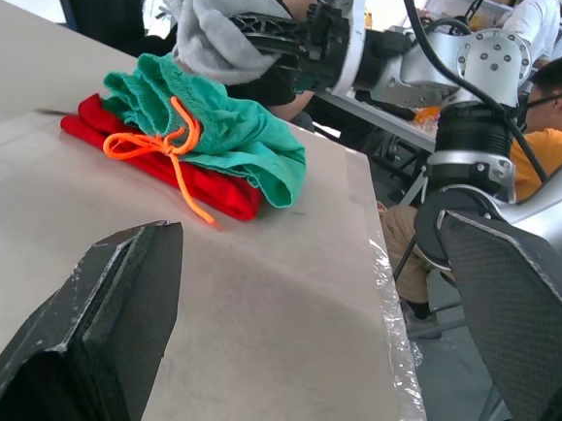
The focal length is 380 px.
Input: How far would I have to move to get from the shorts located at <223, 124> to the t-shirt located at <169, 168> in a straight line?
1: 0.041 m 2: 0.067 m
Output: 2
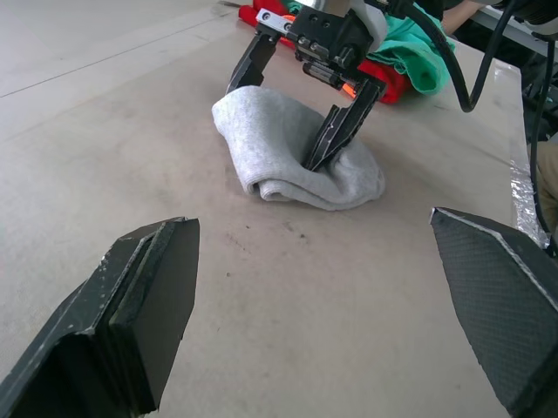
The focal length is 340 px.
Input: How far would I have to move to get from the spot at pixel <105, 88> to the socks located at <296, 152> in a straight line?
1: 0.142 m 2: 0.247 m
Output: 1
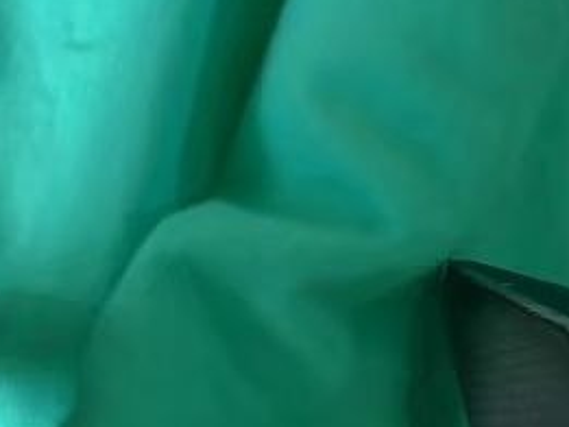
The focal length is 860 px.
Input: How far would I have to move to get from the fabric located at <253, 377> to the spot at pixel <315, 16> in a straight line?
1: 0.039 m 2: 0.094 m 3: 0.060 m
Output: 1
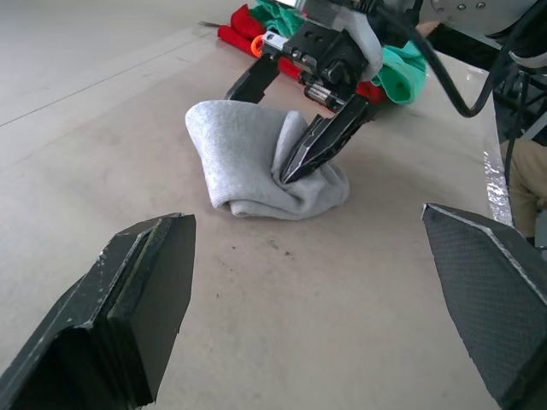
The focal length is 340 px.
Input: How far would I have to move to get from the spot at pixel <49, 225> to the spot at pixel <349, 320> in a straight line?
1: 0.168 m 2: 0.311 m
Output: 1
